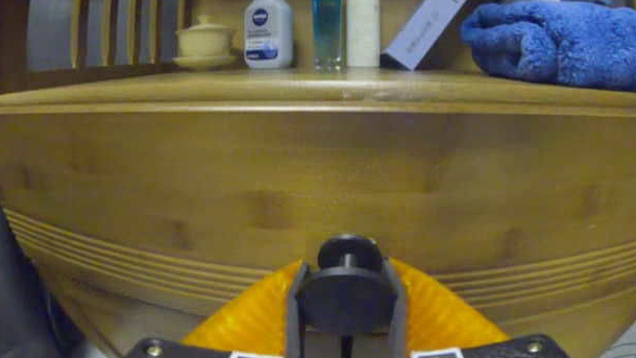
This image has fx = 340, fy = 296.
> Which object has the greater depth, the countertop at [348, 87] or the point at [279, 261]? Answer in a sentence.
It would be the point at [279, 261].
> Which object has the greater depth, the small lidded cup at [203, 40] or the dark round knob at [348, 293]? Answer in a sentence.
It would be the small lidded cup.
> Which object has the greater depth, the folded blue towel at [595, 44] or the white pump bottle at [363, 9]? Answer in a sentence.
It would be the white pump bottle.
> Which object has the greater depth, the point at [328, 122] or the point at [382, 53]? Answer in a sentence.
It would be the point at [382, 53].
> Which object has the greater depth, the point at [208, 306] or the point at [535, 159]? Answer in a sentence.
It would be the point at [208, 306].
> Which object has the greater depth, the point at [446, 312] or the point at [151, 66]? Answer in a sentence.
It would be the point at [151, 66].
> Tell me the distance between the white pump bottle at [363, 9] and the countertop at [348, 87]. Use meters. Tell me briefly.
About 0.331 m apart.
